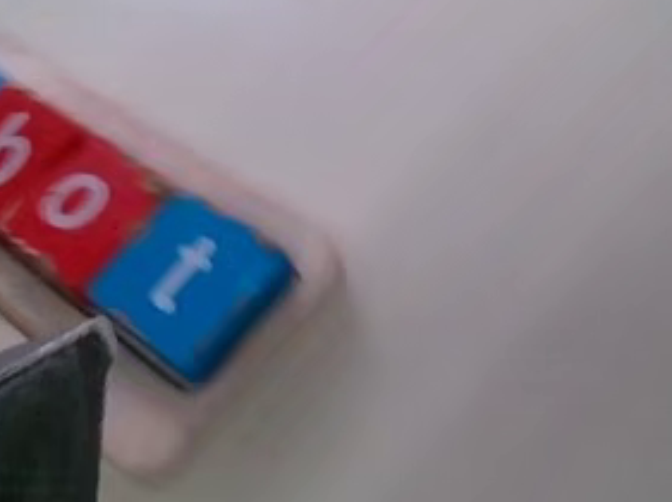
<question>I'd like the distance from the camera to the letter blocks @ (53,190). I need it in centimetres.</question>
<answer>19.5 cm</answer>
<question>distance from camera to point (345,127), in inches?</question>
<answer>7.8 in</answer>
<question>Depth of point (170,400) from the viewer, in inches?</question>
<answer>6.7 in</answer>
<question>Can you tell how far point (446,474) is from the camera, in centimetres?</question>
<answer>15.5 cm</answer>
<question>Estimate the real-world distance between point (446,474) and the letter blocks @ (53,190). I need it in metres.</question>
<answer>0.099 m</answer>
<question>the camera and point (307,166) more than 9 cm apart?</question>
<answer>yes</answer>
